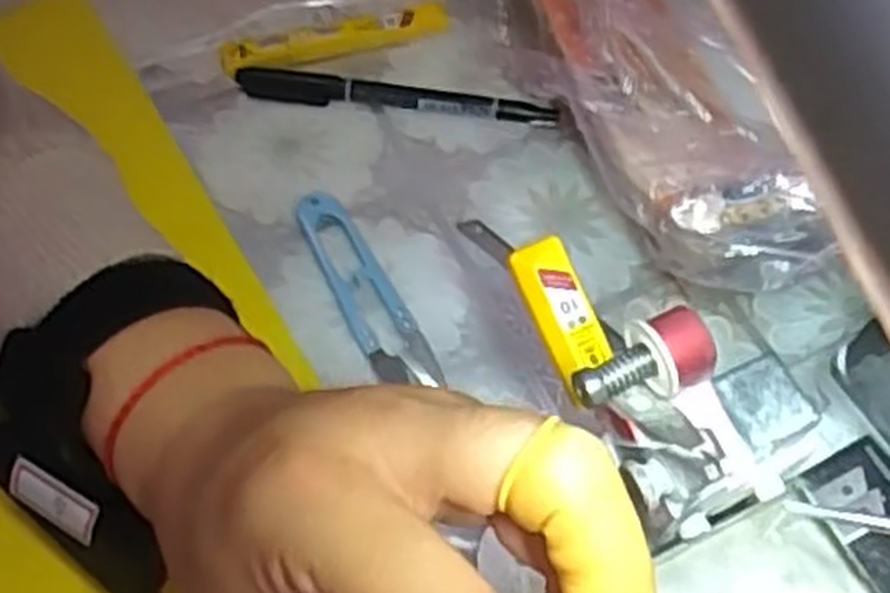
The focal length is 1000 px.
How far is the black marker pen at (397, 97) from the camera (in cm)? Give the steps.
Opposite edges: (236, 81), (560, 113)
True size parallel to the image plane ≈ 14.2 cm
Size in pixels = √((560 - 236)² + (113 - 81)²) = 326 px
Depth = focal length · true size / size in pixels = 1000 · 14.2 / 326 = 43.6 cm
